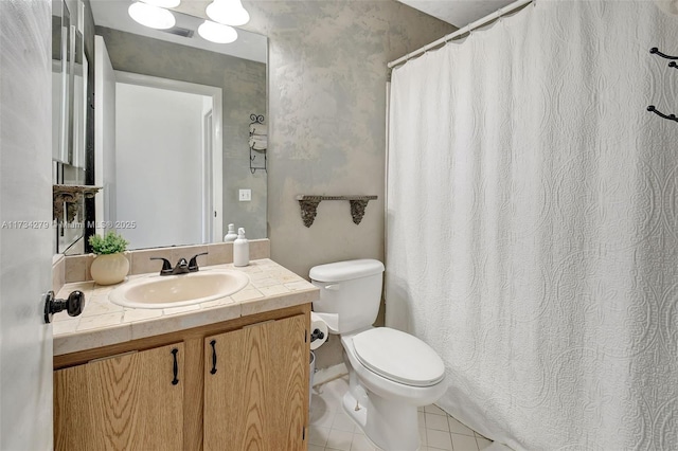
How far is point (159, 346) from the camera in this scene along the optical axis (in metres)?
0.92

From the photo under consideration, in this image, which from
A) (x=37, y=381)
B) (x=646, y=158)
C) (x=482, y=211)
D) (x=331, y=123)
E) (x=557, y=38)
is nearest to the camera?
(x=37, y=381)

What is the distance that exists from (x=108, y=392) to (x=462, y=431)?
1.59m

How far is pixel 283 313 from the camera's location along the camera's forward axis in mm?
1135

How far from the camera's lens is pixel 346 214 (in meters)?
1.96

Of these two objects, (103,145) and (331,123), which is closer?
(103,145)

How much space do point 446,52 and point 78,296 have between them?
1.84m

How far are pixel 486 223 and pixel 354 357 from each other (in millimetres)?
918

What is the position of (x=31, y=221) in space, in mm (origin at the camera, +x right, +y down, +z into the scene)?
(-538, -6, 547)

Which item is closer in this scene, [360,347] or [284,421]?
[284,421]

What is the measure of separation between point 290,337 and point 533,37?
1.56 metres

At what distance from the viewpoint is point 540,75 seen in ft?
4.24

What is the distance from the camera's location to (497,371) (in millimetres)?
1497

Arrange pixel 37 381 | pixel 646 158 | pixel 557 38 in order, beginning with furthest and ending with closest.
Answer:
pixel 557 38
pixel 646 158
pixel 37 381

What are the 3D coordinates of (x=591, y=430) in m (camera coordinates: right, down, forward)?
(0.95, 0.77, 1.18)

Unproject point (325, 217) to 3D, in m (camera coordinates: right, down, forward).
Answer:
(-0.08, -0.05, 1.88)

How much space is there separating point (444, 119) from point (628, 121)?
0.78m

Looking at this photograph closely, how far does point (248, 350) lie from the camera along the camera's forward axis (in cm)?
106

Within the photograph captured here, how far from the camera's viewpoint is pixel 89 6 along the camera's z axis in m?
1.24

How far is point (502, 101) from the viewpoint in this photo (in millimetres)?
1429

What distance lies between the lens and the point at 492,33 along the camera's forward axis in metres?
1.45

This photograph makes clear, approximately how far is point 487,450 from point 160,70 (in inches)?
89.9

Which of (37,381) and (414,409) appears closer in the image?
(37,381)
